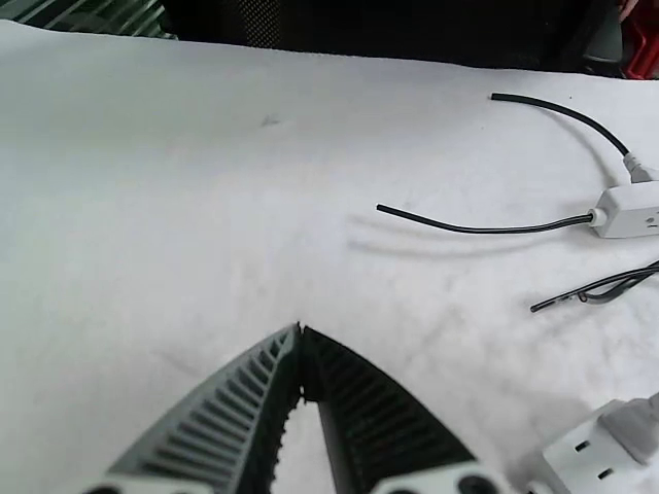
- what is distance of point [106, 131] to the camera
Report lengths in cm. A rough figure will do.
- 30 centimeters
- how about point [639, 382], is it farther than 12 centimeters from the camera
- yes
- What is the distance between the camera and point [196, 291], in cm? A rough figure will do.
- 23 centimeters
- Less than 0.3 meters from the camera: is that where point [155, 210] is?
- yes
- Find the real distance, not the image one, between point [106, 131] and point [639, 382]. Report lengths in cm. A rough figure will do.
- 31 centimeters
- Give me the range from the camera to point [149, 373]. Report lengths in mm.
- 204 millimeters
